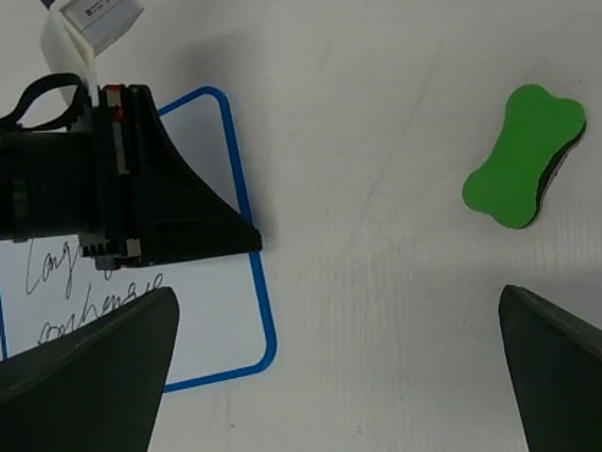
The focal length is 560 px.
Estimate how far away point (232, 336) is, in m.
0.392
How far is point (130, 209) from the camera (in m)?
0.299
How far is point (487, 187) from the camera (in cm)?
29.6
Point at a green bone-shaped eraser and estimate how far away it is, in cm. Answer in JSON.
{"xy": [523, 156], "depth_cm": 28.8}
